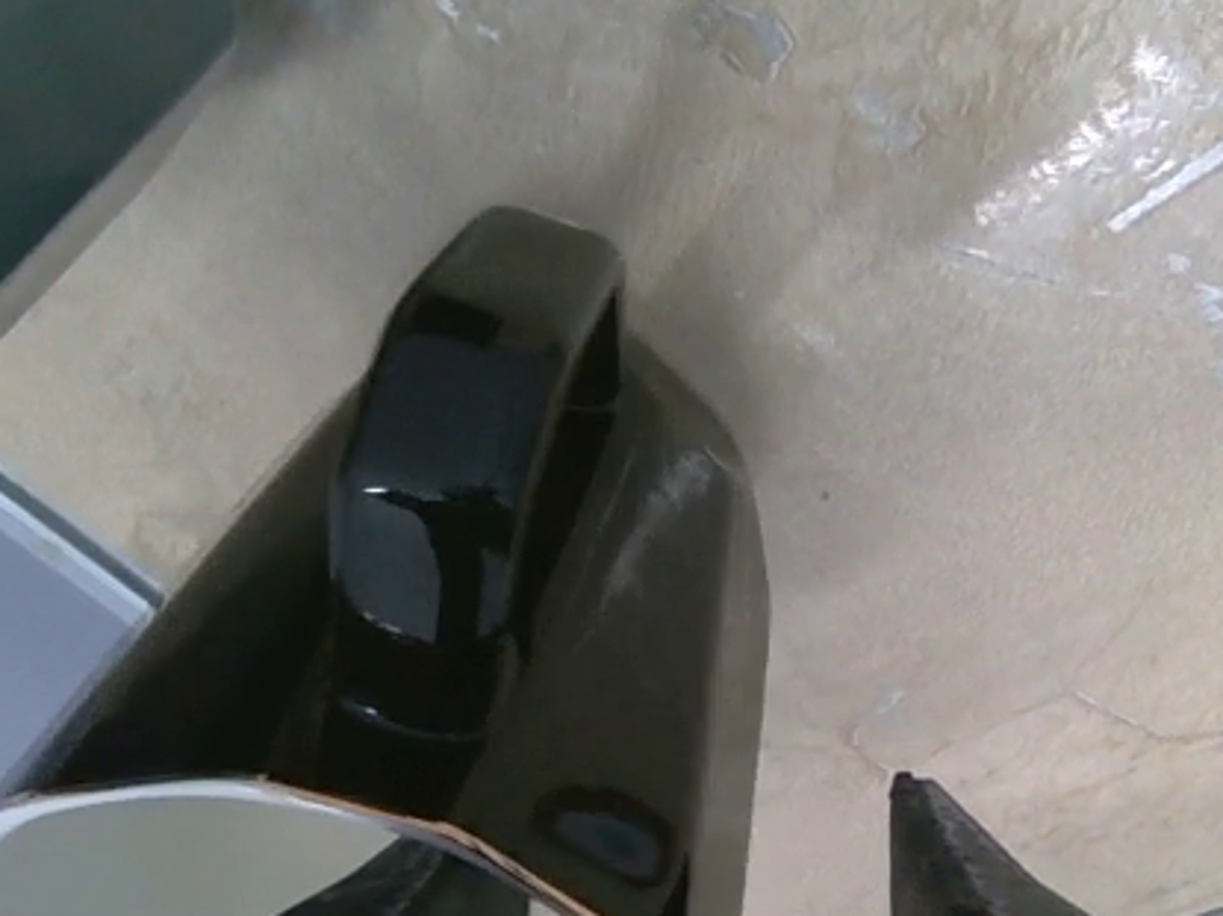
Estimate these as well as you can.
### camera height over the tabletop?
around 174 millimetres

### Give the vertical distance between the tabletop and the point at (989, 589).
around 0 millimetres

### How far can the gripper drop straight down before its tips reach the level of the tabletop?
around 83 millimetres

